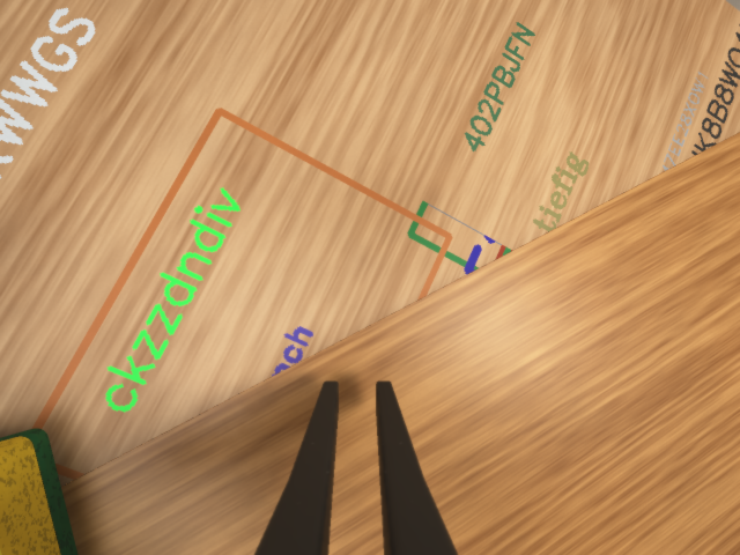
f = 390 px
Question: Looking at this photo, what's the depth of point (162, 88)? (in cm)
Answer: 12.7 cm, roughly.

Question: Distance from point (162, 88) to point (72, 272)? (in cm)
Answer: Approximately 6.4 cm.

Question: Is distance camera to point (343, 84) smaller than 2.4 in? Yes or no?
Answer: No.

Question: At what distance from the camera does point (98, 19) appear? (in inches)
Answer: 4.9 in or so.

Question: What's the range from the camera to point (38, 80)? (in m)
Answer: Maybe 0.120 m.

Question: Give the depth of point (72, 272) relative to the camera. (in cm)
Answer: Approximately 11.9 cm.

